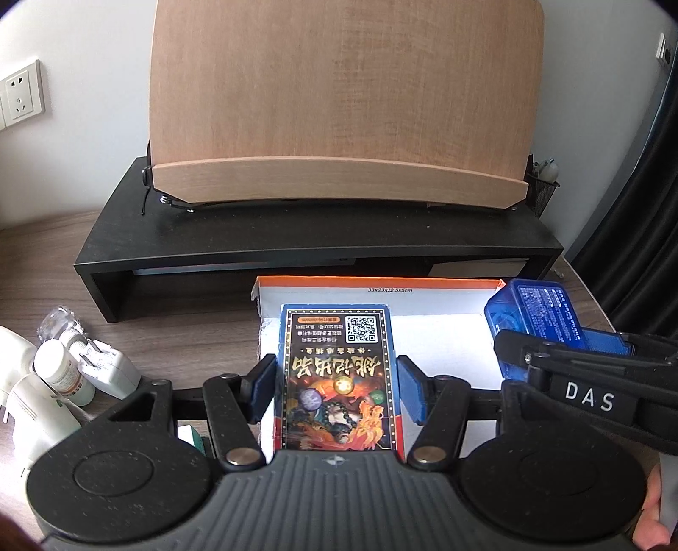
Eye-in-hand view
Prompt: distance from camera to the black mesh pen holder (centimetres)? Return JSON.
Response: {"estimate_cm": 40.8}

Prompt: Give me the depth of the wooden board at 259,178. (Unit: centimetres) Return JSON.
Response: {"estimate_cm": 23.9}

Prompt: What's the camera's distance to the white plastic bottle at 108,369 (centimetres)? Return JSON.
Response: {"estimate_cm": 17.3}

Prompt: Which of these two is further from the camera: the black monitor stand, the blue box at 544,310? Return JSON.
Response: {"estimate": "black monitor stand"}

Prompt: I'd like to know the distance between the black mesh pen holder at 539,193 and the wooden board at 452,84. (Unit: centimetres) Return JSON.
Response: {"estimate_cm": 27.6}

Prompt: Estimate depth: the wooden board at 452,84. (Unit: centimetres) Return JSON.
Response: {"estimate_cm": 23.6}

